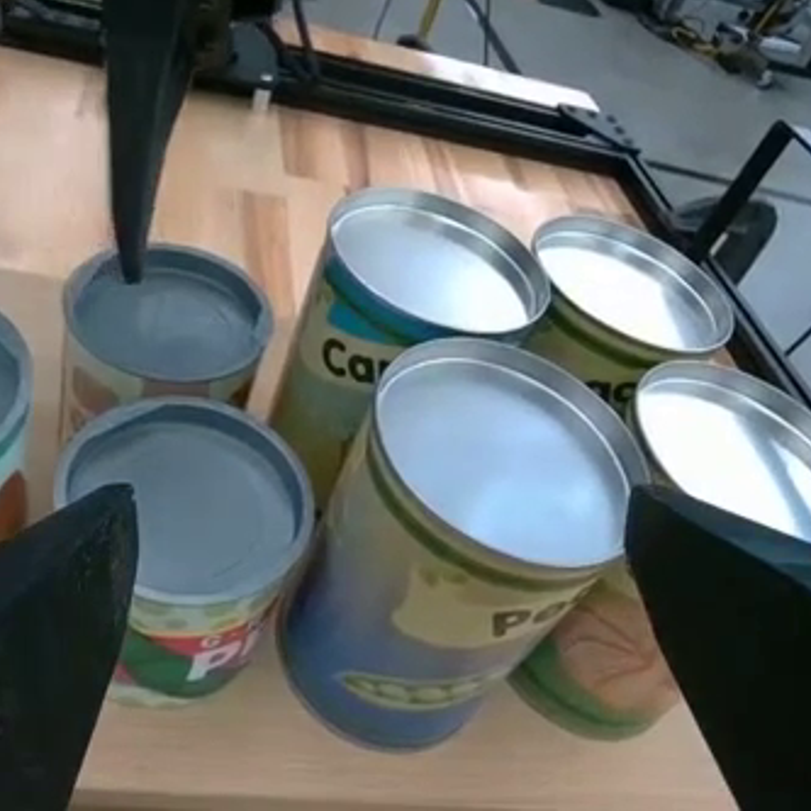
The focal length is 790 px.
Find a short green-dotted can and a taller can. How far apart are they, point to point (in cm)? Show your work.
Short green-dotted can: at (636, 315), depth: about 24.1 cm
Taller can: at (427, 273), depth: about 22.9 cm
Gap across the image: about 6.7 cm
Depth gap = 24.1 - 22.9 = 1.2 cm
Straight-line distance = sqrt(gap across the image^2 + depth gap^2) = sqrt(6.7^2 + 1.2^2) = 6.8 cm
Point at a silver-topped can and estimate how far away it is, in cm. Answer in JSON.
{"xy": [741, 446], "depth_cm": 20.9}
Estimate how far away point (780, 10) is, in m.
3.62
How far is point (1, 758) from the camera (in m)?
0.07
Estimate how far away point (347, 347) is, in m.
0.23
